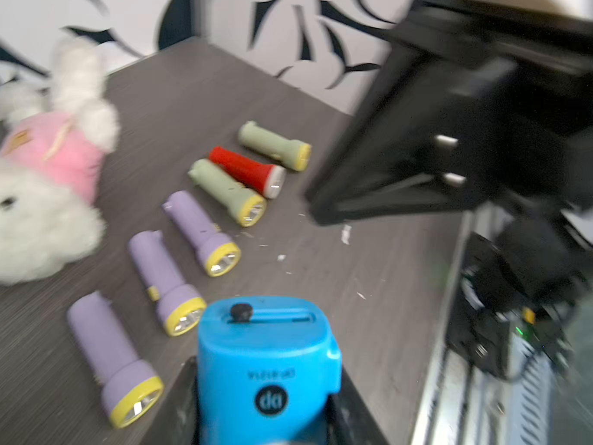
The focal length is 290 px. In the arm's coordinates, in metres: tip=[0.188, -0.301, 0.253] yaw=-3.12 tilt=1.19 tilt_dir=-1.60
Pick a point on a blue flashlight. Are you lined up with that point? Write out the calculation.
Blue flashlight: pixel (268, 364)
Going straight down, the gripper lands at: (257, 373)
Error right in the picture ≈ -0.002 m
Error up in the picture ≈ -0.006 m (as if seen from straight overhead; perspective puts the point's pixel above the landing spot)
Picture right, in the arm's axes = (cos(yaw), sin(yaw)) = (cos(-3.12), sin(-3.12)) = (-1.000, -0.022)
Picture up, in the arm's axes = (-sin(yaw), cos(yaw)) = (0.022, -1.000)
Move = error right × picture right + error up × picture up = -0.002 × (-1.000, -0.022) + (-0.006) × (0.022, -1.000) = (0.002, 0.006) m
Target = tip + move = (0.188, -0.301) + (0.002, 0.006) = (0.190, -0.295) m
Length of the move = √(0.002² + 0.006²) = 0.006 m
Lined up (within 0.02 m)? 0.006 < 0.02, so yes
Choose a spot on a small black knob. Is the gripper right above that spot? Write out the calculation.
Small black knob: pixel (240, 311)
Going straight down, the gripper lands at: (257, 373)
Error right in the picture ≈ -0.008 m
Error up in the picture ≈ 0.007 m
Picture right, in the arm's axes = (cos(yaw), sin(yaw)) = (cos(-3.12), sin(-3.12)) = (-1.000, -0.022)
Picture up, in the arm's axes = (-sin(yaw), cos(yaw)) = (0.022, -1.000)
Move = error right × picture right + error up × picture up = -0.008 × (-1.000, -0.022) + 0.007 × (0.022, -1.000) = (0.008, -0.007) m
Target = tip + move = (0.188, -0.301) + (0.008, -0.007) = (0.196, -0.308) m
Length of the move = √(0.008² + (-0.007)²) = 0.011 m
Lined up (within 0.02 m)? 0.011 < 0.02, so yes
